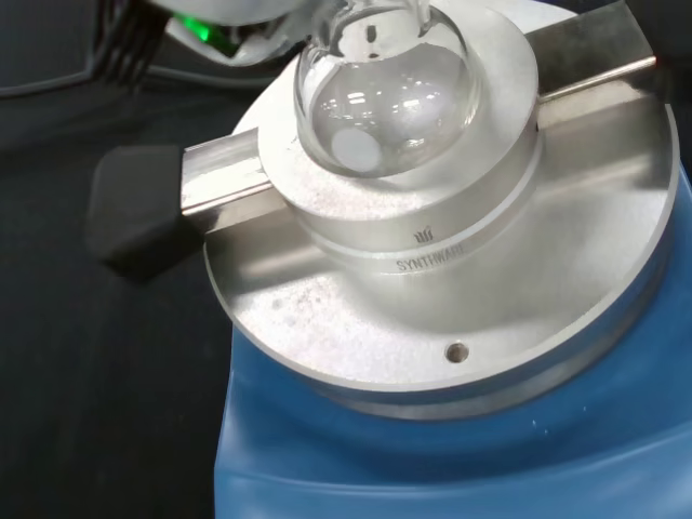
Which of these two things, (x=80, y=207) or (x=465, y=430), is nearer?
(x=465, y=430)

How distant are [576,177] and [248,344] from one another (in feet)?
0.390

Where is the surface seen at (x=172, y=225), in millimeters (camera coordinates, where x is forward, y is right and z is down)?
(190, -51, -10)

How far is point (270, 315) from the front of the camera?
18.9 centimetres

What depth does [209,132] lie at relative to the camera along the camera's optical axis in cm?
37.4

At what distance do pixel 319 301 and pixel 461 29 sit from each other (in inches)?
3.28

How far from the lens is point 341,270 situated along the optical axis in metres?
0.188

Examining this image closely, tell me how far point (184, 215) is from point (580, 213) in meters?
0.109

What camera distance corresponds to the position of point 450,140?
0.160 metres

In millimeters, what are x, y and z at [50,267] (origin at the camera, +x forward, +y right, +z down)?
(356, -160, 4)

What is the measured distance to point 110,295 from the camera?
1.092 ft

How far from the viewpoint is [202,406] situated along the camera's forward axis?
0.285 meters

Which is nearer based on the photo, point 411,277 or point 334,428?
point 411,277

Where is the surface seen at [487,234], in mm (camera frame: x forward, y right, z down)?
(174, 36, -7)

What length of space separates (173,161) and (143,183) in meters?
0.011

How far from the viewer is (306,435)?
0.202 meters

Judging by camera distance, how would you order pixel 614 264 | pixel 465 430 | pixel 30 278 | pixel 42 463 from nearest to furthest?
1. pixel 614 264
2. pixel 465 430
3. pixel 42 463
4. pixel 30 278

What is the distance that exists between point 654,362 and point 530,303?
4.3cm

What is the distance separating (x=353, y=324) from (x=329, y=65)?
0.068 metres

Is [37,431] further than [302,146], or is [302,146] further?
[37,431]

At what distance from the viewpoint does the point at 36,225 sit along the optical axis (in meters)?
0.377

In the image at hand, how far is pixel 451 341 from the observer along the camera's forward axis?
168 mm

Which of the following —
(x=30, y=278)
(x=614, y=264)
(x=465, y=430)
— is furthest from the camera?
(x=30, y=278)
